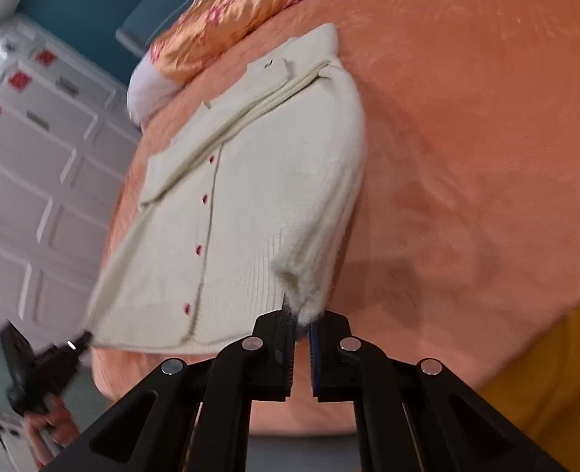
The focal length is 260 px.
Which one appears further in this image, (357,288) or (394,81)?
(394,81)

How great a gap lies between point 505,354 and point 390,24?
42.5 centimetres

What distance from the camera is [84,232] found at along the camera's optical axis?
3.604 feet

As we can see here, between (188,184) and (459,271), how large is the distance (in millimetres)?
362

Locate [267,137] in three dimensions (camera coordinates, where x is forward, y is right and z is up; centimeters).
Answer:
(28.6, -2.7, 11.3)

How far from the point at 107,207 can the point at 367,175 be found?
5.177 ft

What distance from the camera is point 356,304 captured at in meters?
0.174

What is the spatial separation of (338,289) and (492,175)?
0.142 m

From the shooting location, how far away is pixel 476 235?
0.138m

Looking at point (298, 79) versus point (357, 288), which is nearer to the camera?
point (357, 288)

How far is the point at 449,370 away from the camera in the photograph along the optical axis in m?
0.060

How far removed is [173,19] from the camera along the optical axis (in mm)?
1120

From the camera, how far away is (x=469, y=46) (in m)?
0.179

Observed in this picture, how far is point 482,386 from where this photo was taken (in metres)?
0.104

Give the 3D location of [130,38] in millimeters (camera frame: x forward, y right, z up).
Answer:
(1161, -1141, 1338)

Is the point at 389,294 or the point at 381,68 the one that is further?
the point at 381,68

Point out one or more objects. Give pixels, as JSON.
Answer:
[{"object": "cardigan", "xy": [252, 187]}]

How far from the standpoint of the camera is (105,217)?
124.2 centimetres
